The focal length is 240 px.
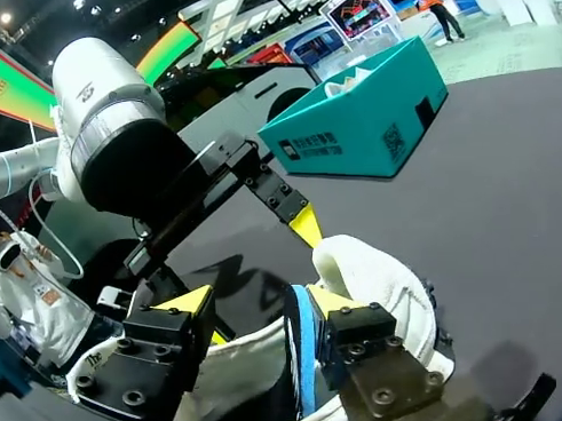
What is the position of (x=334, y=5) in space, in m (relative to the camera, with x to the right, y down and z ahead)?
(1.768, -5.994, 5.128)

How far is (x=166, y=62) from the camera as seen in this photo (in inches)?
205.31

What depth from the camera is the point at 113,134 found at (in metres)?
0.095

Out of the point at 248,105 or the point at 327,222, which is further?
the point at 248,105

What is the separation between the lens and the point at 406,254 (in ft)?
0.715

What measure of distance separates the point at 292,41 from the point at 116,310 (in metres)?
8.159

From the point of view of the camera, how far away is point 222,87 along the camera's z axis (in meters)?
2.355

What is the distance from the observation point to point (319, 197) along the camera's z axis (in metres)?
0.435

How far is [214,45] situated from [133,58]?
2.592m

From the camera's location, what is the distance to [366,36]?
5.218 m

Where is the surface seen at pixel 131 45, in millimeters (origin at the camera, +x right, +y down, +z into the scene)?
(-3910, -4426, 4426)

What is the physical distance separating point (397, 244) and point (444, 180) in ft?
0.352

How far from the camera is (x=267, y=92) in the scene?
8.298ft

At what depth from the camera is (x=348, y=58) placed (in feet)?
18.468

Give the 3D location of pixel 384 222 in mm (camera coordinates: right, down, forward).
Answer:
(125, 15, 277)

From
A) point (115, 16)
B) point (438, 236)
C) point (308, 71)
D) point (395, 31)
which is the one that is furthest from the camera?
point (395, 31)

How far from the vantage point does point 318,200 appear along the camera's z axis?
426 mm

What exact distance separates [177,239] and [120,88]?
5.36 inches

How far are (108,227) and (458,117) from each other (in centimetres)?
272.4

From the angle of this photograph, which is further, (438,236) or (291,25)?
(291,25)

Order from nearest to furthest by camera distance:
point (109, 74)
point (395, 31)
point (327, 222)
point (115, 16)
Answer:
point (109, 74) < point (327, 222) < point (115, 16) < point (395, 31)

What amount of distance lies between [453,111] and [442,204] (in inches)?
9.42

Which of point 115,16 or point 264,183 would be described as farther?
point 115,16
